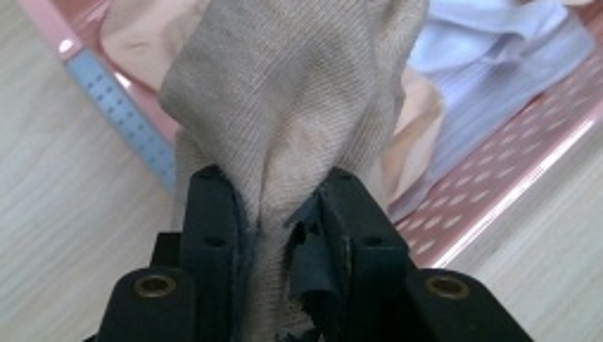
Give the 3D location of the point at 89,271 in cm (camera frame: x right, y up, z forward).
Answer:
(-10.7, -5.1, 24.6)

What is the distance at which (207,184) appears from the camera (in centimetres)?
9.3

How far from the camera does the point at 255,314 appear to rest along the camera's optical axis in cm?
9.5

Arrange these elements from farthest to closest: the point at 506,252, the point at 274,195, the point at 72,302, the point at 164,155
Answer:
the point at 506,252, the point at 72,302, the point at 164,155, the point at 274,195

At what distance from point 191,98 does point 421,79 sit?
0.583 ft

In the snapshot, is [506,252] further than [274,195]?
Yes

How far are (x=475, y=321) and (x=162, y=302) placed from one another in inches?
1.59

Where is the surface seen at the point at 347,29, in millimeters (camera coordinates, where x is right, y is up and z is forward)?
(8, 26, 97)

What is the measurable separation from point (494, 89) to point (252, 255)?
230 millimetres

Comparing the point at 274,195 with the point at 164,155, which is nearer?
the point at 274,195

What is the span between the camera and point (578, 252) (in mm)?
295

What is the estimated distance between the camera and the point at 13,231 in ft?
0.795

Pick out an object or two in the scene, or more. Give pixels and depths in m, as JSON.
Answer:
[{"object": "tan knitted fabric sock", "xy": [302, 62], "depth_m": 0.097}]

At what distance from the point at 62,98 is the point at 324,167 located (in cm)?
20.9

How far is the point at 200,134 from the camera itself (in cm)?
10.1

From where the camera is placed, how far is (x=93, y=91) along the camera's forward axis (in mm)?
179

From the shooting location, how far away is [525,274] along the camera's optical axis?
28.7 cm

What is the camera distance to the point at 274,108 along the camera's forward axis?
0.319 ft
